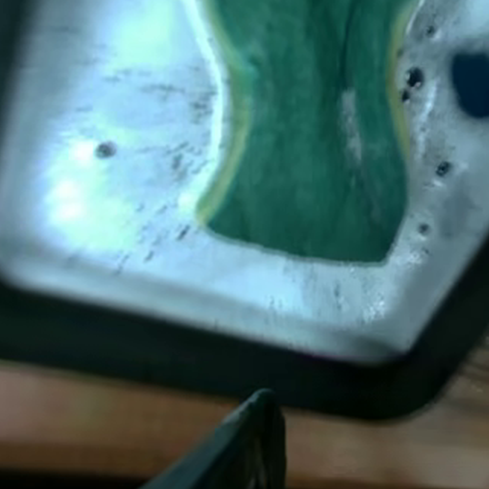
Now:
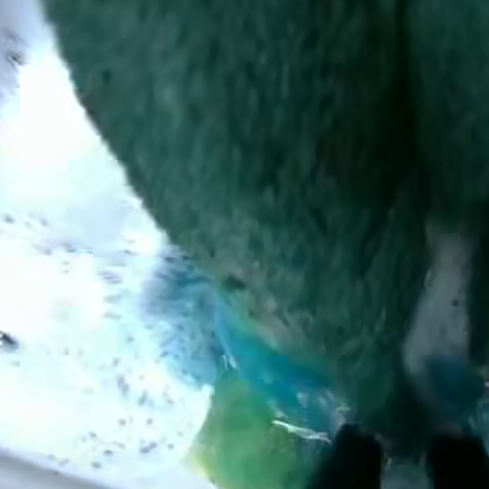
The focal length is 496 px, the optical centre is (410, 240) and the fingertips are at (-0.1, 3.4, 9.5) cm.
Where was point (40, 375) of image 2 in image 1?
[125, 175]
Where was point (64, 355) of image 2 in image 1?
[144, 153]
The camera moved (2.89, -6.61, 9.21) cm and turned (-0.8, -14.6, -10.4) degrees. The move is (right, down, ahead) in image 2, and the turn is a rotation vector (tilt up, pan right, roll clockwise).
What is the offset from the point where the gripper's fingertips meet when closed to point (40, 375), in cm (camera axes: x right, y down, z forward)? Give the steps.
Same point in image 1: (125, 175)
Lens distortion: small
Without the rotation = (125, 175) rotated by (0.8, 14.6, 10.4) degrees = (288, 140)
Shift in x = 288 - 40 = 248 px
Pixels from centre = 288 - 410 = -122 px
Depth = (focal length · move right - pixels from centre · move ahead) / shift = (496 · 2.89 - (-122) · 9.21) / 248 = (1433.44 - (-1123.62)) / 248 = 2557.06 / 248 = 10.3 cm
Right of the camera = (x - centre x) · depth / focal length = (40 - 410) · 10.3 / 496 = -7.7 cm
Down from the camera = (y - centre y) · depth / focal length = (375 - 240) · 10.3 / 496 = 2.8 cm
Offset = (right, down, depth) - fingertips = (-7.7, 2.8, 10.3) - (-0.1, 3.4, 9.5) = (-7.6, -0.6, 0.8) cm
Between the fingers? no
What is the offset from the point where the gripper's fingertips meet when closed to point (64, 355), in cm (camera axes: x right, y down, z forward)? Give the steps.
Same point in image 1: (144, 153)
Lens distortion: small
Without the rotation = (144, 153) rotated by (0.8, 14.6, 10.4) degrees = (307, 122)
Shift in x = 307 - 64 = 243 px
Pixels from centre = 307 - 410 = -103 px
Depth = (focal length · move right - pixels from centre · move ahead) / shift = (496 · 2.89 - (-103) · 9.21) / 243 = (1433.44 - (-948.63)) / 243 = 2382.07 / 243 = 9.8 cm
Right of the camera = (x - centre x) · depth / focal length = (64 - 410) · 9.8 / 496 = -6.8 cm
Down from the camera = (y - centre y) · depth / focal length = (355 - 240) · 9.8 / 496 = 2.3 cm
Offset = (right, down, depth) - fingertips = (-6.8, 2.3, 9.8) - (-0.1, 3.4, 9.5) = (-6.7, -1.1, 0.3) cm
Between the fingers? no
